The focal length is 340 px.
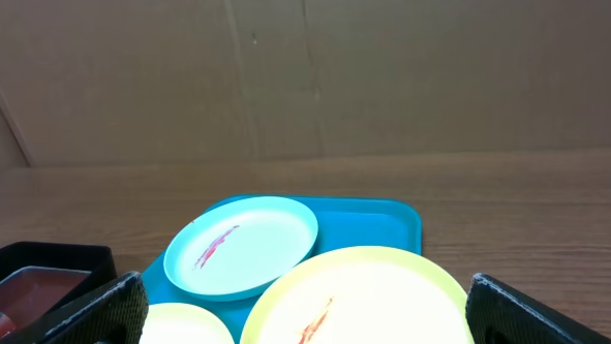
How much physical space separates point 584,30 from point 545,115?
125 millimetres

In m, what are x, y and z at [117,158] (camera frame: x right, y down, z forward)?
(-0.458, -0.033, 0.811)

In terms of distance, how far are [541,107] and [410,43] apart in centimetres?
22.7

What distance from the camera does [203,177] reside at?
0.659 meters

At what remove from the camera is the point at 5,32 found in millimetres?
739

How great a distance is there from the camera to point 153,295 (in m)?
0.371

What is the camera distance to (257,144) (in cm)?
69.0

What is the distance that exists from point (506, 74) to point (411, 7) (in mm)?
179

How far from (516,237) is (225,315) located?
31.8 centimetres

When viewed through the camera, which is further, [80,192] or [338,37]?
[80,192]

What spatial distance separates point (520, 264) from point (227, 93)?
21.71 inches

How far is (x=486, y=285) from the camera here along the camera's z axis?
3.38 inches

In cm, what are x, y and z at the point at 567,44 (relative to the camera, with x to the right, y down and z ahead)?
(37.6, -18.3, 47.6)

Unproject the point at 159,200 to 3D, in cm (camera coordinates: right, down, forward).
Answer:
(-25.8, 5.1, 59.3)

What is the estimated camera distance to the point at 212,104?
0.681m

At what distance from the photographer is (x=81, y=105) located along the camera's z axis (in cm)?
77.2

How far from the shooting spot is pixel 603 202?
0.394m

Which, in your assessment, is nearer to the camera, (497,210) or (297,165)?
(497,210)

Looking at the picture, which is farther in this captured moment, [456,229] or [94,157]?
[94,157]

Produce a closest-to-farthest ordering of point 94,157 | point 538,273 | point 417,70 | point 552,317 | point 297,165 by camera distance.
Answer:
point 552,317, point 538,273, point 417,70, point 297,165, point 94,157

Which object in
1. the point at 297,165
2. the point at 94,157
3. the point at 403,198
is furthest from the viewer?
the point at 94,157

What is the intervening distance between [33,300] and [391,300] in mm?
412

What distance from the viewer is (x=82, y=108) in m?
0.775
